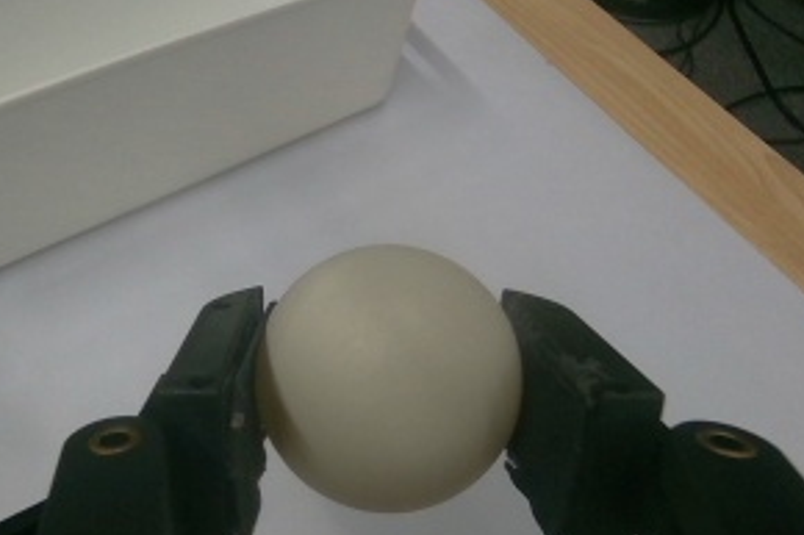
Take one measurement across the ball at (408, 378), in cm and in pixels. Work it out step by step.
Physical span ≈ 3.7 cm
Opposite edges: (261, 378), (519, 378)
Span in pixels = 519 − 261 = 258 px
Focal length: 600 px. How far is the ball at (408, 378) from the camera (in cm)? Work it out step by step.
Depth = focal length × physical span / span in pixels = 600 × 3.7 / 258 = 8.6 cm
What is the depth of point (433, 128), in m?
0.346
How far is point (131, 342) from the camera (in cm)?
27.4
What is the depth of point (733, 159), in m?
0.378
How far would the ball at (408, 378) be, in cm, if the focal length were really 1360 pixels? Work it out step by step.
Depth = focal length × physical span / span in pixels = 1360 × 3.7 / 258 = 19.5 cm
